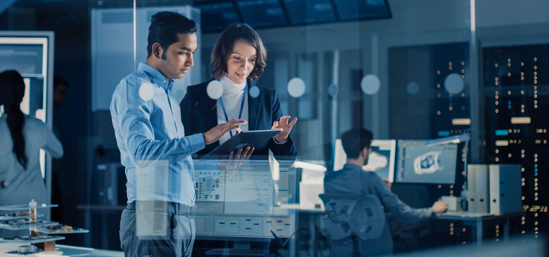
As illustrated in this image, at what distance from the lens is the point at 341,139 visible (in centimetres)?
363

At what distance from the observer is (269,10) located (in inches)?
141

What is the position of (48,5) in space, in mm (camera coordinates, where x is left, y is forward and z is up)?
(2627, 5954, 1431)

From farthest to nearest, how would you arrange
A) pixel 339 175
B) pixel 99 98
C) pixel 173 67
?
pixel 99 98 > pixel 339 175 > pixel 173 67

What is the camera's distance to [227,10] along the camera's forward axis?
4129 millimetres

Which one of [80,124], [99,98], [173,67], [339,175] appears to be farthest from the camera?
[80,124]

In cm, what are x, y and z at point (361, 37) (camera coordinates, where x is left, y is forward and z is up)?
(-78, 460, 82)

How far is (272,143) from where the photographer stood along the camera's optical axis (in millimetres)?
2543

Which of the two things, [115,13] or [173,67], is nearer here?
[173,67]

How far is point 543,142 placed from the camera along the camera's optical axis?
3.20m

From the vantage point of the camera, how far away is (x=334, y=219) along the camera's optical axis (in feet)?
9.50

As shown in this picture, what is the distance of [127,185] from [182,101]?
48 centimetres

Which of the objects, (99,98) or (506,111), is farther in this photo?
(99,98)

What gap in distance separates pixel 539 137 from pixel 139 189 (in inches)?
96.6

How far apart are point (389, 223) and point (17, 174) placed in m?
2.40

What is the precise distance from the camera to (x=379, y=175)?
3.30 metres

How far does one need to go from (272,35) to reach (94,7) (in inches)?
137

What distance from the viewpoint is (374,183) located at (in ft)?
10.5

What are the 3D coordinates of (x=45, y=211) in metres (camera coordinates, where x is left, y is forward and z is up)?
(1.61, 3.60, -0.58)

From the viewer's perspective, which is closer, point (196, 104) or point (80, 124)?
point (196, 104)

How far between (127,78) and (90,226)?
145 inches

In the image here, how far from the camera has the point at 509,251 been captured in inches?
126

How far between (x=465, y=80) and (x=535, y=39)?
547 millimetres
